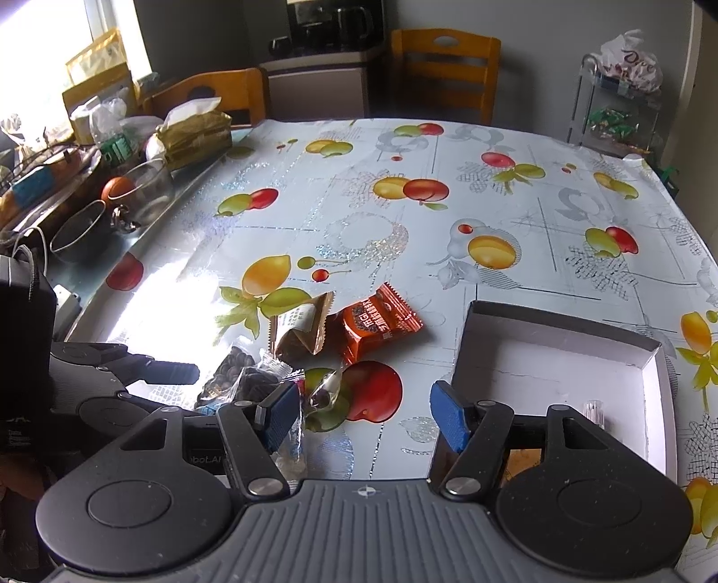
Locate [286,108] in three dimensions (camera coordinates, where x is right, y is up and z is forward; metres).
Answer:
(-0.304, 0.756, 1.083)

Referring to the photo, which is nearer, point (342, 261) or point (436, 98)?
point (342, 261)

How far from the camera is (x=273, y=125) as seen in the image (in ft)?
2.065

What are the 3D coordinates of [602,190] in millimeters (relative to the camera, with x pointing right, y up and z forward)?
(384, 190, 420)

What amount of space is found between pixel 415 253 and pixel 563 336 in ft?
0.577

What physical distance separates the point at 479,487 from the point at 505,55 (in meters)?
1.524

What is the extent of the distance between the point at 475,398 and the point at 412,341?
74mm

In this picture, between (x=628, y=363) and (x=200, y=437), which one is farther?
(x=628, y=363)

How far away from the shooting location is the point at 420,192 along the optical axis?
0.427m

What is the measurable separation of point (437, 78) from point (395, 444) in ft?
4.437

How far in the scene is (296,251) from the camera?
0.373 meters

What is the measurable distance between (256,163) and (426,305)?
16.36 inches

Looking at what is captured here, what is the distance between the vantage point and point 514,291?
31.0 cm

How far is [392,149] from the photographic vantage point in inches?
20.18

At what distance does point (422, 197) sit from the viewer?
1.377 feet

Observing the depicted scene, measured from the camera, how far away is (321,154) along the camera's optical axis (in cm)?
52.2

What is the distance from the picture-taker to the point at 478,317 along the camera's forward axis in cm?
26.5

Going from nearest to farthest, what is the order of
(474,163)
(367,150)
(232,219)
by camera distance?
(232,219) < (474,163) < (367,150)

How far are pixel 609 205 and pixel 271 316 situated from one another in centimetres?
49.8

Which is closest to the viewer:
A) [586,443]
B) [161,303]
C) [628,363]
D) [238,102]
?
[586,443]

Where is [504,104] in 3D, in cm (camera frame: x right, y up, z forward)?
(59.6, 87.9, 116.4)

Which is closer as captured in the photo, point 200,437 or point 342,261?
point 200,437

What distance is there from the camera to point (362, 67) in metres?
0.937
